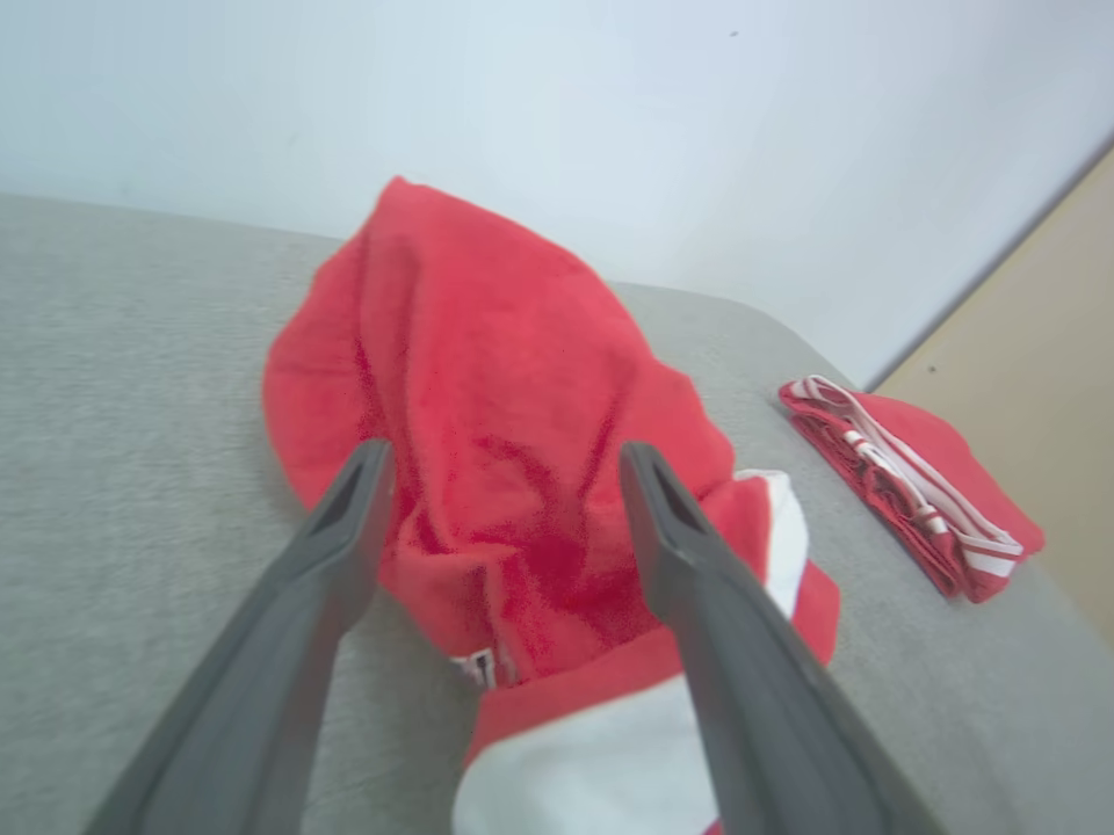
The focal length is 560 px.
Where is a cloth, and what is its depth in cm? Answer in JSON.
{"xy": [895, 450], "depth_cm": 34.5}
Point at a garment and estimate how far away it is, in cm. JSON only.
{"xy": [462, 349], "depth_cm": 15.1}
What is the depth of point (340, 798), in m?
0.14
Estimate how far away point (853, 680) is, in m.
0.24
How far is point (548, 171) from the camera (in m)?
0.57
